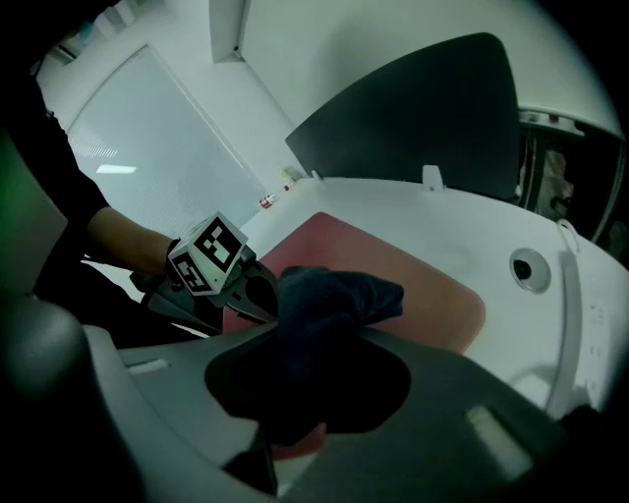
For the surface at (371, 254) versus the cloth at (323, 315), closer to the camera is the cloth at (323, 315).
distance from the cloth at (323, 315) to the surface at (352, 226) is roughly 27.1 cm
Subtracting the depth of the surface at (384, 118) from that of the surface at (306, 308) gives -14.0 cm.
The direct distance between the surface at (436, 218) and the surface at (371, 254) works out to 13.5 cm.
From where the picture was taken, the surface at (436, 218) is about 21.0 cm away.
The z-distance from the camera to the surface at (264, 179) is 82.8 cm.
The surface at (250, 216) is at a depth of 89.3 cm.
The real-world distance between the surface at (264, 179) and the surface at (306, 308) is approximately 92.7 cm.
